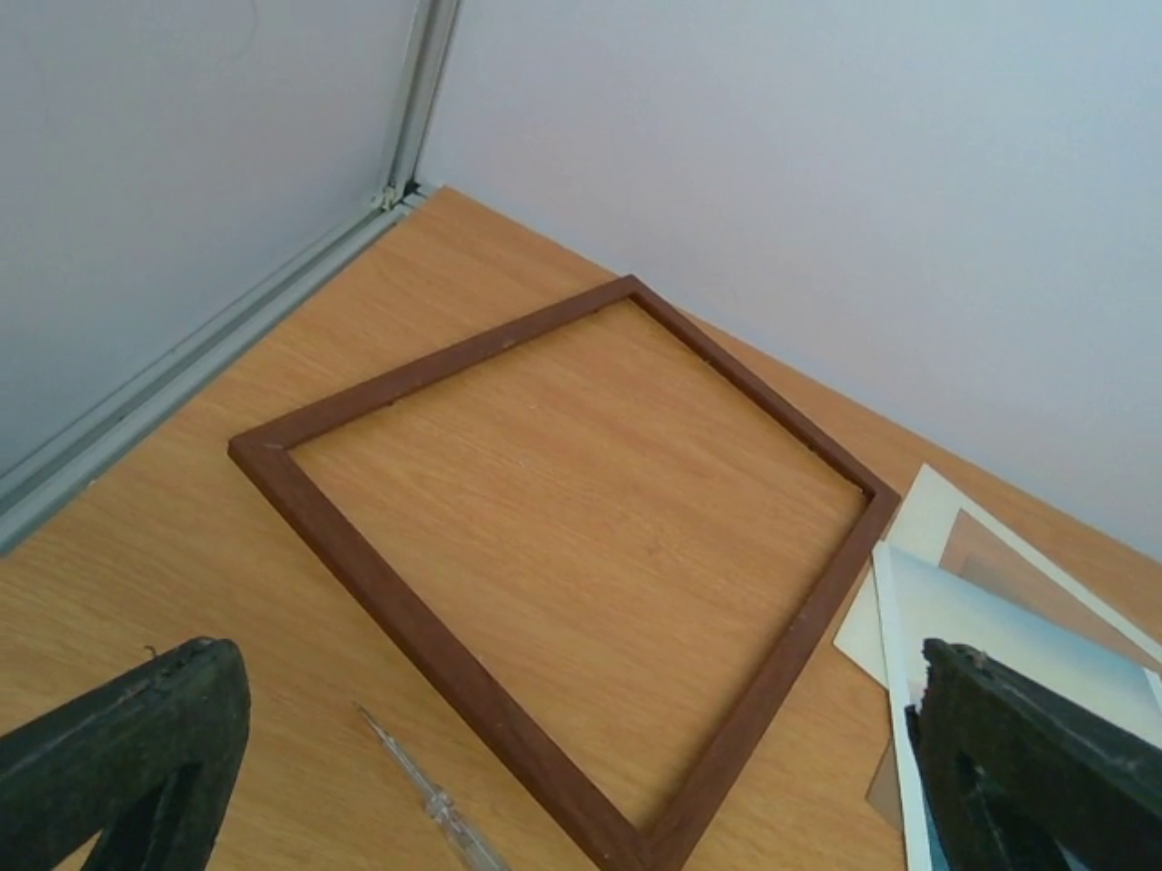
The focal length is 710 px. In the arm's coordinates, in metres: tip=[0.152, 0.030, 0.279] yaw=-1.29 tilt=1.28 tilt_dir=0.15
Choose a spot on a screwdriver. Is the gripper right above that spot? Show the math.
Screwdriver: pixel (469, 844)
Going straight down, the gripper lands: below the picture
Gap right in the picture ≈ 0.061 m
Gap up in the picture ≈ 0.056 m
Picture right, in the arm's axes = (cos(yaw), sin(yaw)) = (cos(-1.29), sin(-1.29)) = (0.277, -0.961)
Picture up, in the arm's axes = (-sin(yaw), cos(yaw)) = (0.961, 0.277)
Move = gap right × picture right + gap up × picture up = 0.061 × (0.277, -0.961) + 0.056 × (0.961, 0.277) = (0.071, -0.043) m
Goal = tip + move = (0.152, 0.030) + (0.071, -0.043) = (0.223, -0.013) m
Distance to move = √(0.071² + (-0.043)²) = 0.083 m
Lined up (within 0.02 m)? 0.083 ≥ 0.02, so no
